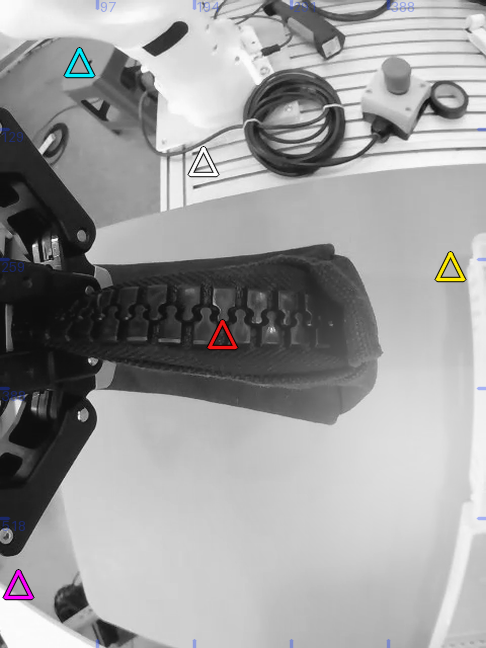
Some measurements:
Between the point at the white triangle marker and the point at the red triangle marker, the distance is 52.2 centimetres.
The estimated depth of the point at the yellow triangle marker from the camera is 28.4 centimetres.
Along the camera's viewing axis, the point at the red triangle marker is 7.9 centimetres out.
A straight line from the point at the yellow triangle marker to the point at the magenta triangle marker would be 312.1 centimetres long.
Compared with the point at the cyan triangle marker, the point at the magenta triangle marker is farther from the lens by 69.2 centimetres.
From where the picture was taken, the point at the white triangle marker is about 53.2 centimetres away.
